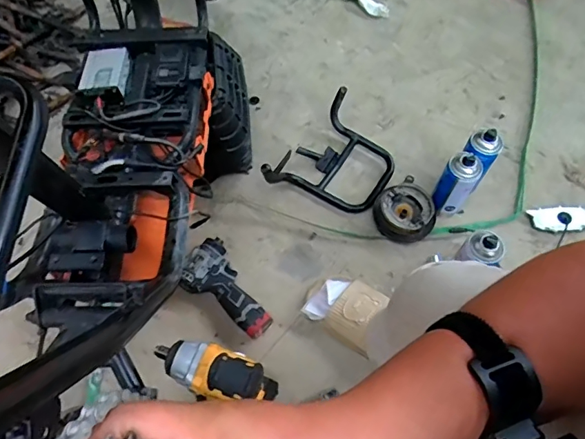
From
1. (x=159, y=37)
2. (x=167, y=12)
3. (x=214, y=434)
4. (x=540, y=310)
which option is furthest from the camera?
(x=167, y=12)

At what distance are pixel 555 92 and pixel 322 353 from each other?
750 mm

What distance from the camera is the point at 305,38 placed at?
43.45 inches

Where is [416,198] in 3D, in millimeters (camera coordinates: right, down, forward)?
(244, -41, 922)

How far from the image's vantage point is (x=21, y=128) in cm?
32.7

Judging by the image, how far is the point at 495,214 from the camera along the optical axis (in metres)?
0.941

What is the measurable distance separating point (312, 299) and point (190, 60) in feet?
1.510

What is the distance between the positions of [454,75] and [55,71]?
908 millimetres

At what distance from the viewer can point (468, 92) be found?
1.029 m

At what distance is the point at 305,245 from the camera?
3.046ft

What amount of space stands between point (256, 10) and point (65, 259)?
2.656 feet

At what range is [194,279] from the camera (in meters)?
0.857

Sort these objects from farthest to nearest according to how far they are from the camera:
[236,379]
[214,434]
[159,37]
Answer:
[159,37]
[236,379]
[214,434]

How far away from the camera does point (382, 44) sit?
1.061 metres

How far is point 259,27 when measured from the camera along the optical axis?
44.66 inches

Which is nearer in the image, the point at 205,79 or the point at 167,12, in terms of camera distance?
the point at 205,79

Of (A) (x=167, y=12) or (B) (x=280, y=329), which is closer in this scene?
(B) (x=280, y=329)

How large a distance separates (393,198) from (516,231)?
0.255 meters

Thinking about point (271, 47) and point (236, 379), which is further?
point (271, 47)

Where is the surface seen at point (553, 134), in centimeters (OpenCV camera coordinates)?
(55.6, -18.0, 98.5)

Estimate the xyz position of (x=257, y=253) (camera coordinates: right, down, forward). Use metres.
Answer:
(-0.068, 0.067, 0.927)

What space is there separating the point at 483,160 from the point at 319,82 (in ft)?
1.361

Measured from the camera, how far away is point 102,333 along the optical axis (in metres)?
0.448
